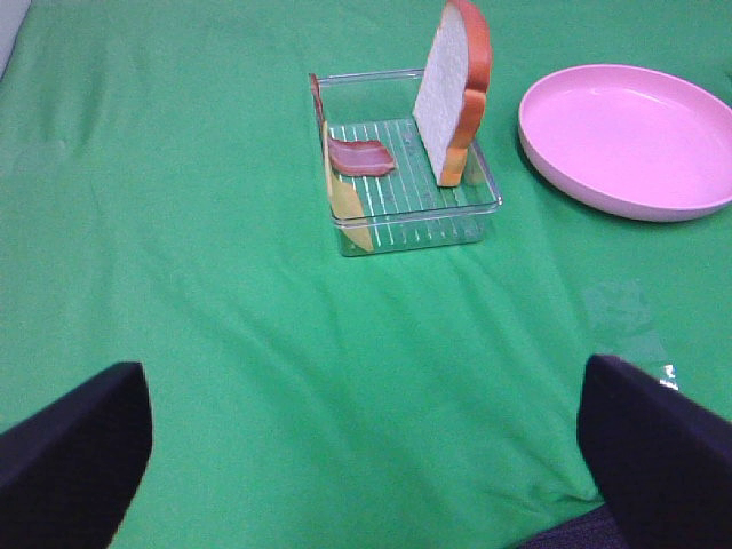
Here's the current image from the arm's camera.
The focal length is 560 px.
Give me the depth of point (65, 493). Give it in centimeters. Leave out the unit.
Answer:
9
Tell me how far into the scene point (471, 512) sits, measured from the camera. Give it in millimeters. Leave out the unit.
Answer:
339
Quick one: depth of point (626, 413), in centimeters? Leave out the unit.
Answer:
10
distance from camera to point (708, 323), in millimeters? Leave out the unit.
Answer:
425
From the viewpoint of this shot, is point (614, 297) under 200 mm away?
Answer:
No.
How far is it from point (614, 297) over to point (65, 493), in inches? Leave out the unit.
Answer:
17
